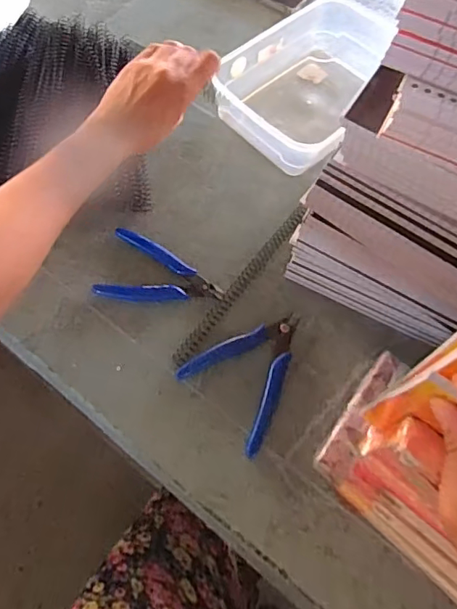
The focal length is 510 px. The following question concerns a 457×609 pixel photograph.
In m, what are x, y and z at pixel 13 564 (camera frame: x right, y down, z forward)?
(-0.489, 0.549, 1.240)

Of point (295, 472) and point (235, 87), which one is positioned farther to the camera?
point (235, 87)

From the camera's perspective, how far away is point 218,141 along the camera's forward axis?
0.576 m

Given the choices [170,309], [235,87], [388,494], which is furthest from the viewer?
[235,87]

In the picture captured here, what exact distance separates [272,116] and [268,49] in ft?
0.283

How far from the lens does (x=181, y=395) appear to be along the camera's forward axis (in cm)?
46.7

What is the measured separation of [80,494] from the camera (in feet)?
4.251

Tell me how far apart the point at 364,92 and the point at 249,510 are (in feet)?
1.071

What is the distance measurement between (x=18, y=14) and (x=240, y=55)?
29.5cm

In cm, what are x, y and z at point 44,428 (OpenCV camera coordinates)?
(-45.4, 28.4, 128.2)

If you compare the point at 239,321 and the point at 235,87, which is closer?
the point at 239,321

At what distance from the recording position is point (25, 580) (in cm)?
124.1

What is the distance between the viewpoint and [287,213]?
1.784 feet

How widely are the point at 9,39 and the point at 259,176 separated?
0.353m

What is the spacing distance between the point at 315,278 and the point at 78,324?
22.6 centimetres

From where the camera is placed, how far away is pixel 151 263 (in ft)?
1.681

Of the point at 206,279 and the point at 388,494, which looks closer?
the point at 388,494

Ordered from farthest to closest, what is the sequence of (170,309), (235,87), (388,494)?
(235,87) > (170,309) > (388,494)

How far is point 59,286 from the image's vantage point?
0.493 meters

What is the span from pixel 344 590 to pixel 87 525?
3.211 ft

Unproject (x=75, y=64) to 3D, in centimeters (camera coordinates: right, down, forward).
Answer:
(-17.2, -26.8, 50.6)

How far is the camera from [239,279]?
0.514 m

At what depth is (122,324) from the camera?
0.487 meters
